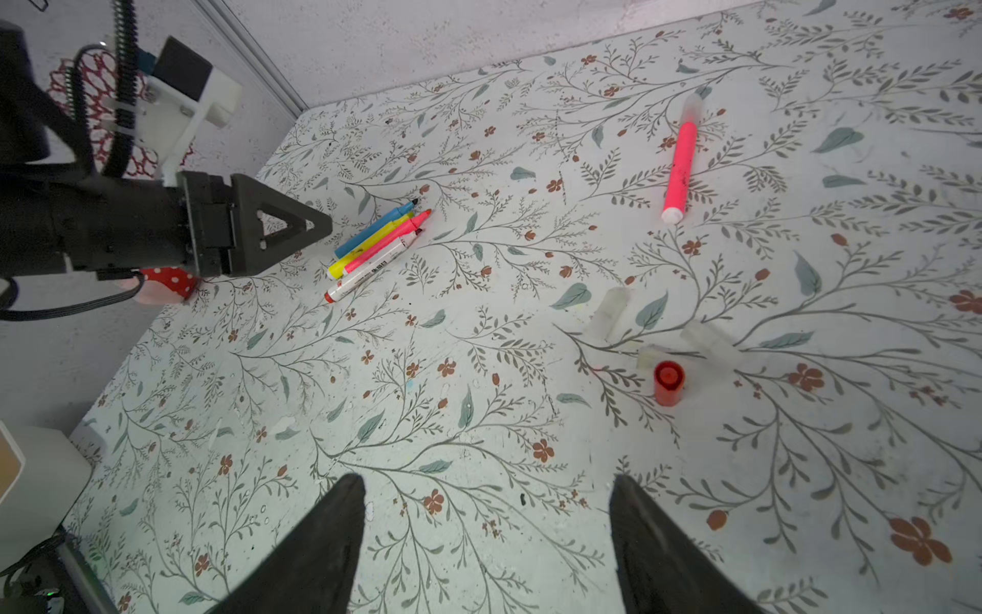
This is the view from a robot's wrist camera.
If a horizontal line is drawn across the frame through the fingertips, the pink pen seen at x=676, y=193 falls above it.
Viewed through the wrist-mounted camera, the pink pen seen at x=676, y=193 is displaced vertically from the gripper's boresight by 34 mm up.
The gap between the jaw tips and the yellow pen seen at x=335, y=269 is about 370 mm.
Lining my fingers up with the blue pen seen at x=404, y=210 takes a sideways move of 97 mm to the left.
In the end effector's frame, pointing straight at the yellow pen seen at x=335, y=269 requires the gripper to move down.
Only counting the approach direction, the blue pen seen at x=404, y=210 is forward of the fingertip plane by 356 mm.
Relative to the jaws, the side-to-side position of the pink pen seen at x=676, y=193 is 155 mm to the right.
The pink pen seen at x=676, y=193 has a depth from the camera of 276 mm.
